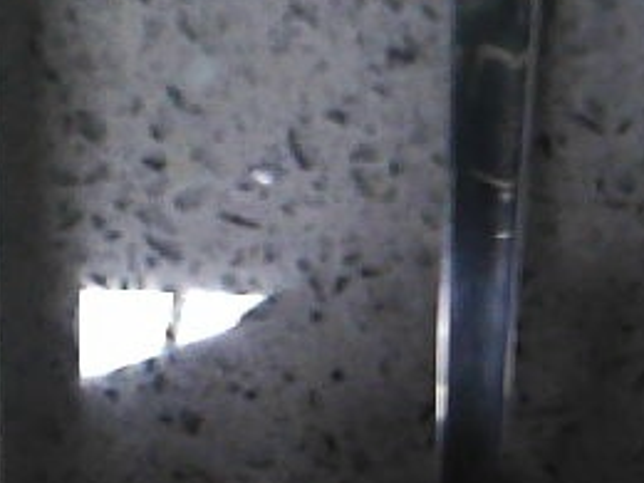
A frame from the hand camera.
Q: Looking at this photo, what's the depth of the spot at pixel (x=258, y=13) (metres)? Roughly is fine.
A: Roughly 0.12 m
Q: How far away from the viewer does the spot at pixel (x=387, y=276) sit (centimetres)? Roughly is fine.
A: Roughly 12 cm
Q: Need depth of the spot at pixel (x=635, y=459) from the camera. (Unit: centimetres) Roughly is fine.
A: Roughly 12 cm
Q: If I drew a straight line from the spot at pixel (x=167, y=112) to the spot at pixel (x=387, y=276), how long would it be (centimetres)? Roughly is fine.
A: Roughly 3 cm
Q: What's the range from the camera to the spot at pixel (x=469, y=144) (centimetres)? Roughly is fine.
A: Roughly 12 cm
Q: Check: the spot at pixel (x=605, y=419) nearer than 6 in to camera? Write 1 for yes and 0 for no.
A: 1
